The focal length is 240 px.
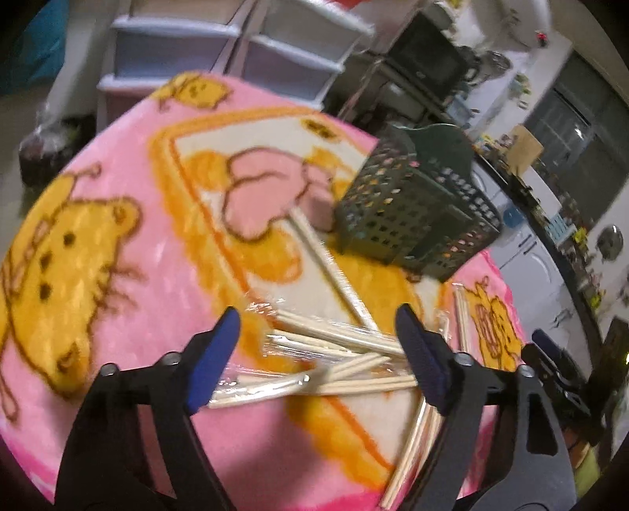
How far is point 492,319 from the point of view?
0.314 meters

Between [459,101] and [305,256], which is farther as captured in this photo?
[459,101]

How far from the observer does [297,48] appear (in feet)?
1.618

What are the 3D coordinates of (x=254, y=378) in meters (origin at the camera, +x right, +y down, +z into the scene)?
(-0.035, 0.076, 0.127)

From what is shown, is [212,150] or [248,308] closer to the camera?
[248,308]

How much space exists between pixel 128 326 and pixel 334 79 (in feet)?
2.797

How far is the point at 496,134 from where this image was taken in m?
1.502

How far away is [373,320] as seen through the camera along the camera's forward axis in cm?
20.1

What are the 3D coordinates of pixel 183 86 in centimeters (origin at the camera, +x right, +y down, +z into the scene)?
(-23.9, -30.2, 32.1)

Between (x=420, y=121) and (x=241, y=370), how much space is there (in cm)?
196.0

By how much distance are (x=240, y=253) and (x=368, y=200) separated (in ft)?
0.400

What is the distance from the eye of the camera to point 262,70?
53.4 centimetres

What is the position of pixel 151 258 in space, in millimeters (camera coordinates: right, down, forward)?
(-113, 5, 142)

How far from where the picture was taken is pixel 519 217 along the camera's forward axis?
1136 millimetres

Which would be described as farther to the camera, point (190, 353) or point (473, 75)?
point (473, 75)

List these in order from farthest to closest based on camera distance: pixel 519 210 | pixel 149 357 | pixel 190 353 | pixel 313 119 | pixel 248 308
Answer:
1. pixel 519 210
2. pixel 313 119
3. pixel 248 308
4. pixel 149 357
5. pixel 190 353

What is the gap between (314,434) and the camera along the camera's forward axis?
12.0cm

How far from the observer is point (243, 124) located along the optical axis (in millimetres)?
319

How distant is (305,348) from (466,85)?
5.769 ft

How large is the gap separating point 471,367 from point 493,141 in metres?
2.315

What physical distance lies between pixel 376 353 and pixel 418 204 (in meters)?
0.130

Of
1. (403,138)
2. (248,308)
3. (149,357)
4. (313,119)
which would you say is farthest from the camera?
(313,119)

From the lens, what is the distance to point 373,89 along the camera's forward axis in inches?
43.92
